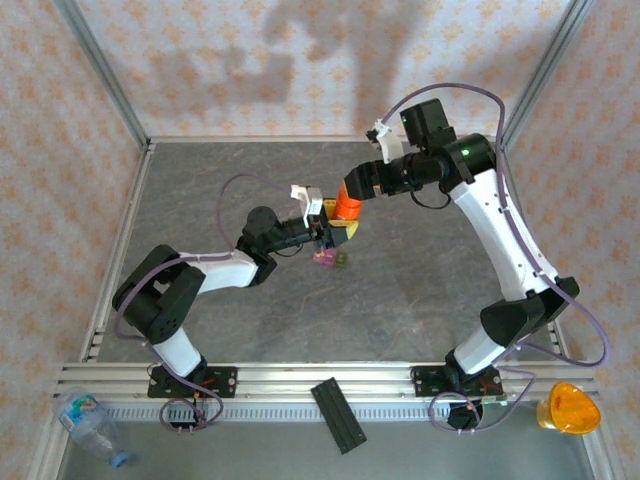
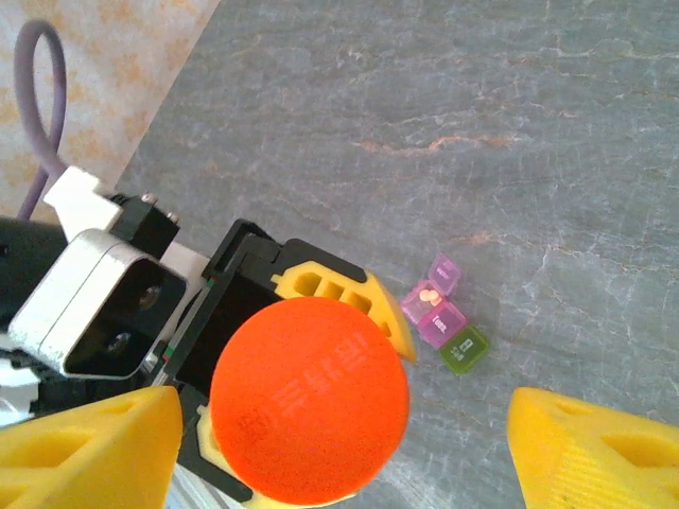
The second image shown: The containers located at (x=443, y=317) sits thirty-eight centimetres from the camera.
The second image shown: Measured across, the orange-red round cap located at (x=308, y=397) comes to five centimetres.
